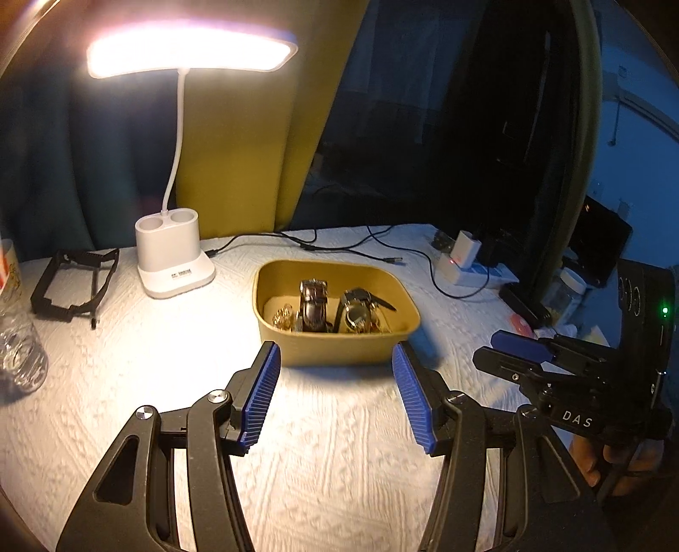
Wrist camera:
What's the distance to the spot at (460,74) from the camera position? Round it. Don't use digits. twenty-five inches
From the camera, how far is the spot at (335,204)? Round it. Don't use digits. twenty inches
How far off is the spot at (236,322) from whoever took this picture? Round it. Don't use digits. eleven inches
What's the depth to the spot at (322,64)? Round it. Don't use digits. eleven inches
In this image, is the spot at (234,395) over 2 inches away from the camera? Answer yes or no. yes
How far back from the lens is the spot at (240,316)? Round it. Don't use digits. eleven inches
